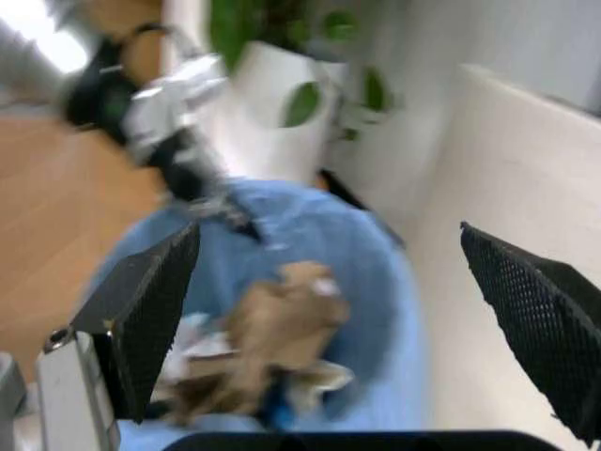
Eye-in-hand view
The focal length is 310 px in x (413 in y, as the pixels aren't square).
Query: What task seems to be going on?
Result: The robot seems to be working at a trash bin, perhaps putting something in or taking something out.
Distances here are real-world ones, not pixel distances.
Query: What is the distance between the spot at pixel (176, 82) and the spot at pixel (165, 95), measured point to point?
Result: about 1.2 cm
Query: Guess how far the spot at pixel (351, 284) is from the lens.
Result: about 31.7 cm
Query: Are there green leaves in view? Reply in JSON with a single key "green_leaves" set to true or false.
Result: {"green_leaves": true}
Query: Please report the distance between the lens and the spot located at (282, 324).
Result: about 29.1 cm
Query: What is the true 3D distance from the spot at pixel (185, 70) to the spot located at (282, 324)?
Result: about 19.0 cm
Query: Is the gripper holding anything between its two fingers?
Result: No, nothing is held.
